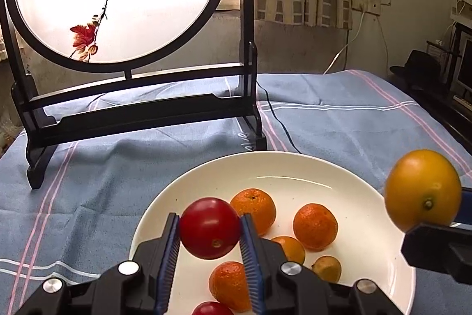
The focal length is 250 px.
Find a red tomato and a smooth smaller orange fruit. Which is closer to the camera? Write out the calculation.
Red tomato: pixel (211, 228), depth ≈ 10.5 cm
Smooth smaller orange fruit: pixel (293, 248), depth ≈ 18.2 cm
Compare the depths: 10.5 < 18.2
Closer: red tomato
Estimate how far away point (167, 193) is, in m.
0.248
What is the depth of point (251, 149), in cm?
36.1
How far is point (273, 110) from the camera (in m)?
0.445
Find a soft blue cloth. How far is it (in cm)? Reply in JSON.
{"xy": [348, 119], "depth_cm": 41.5}
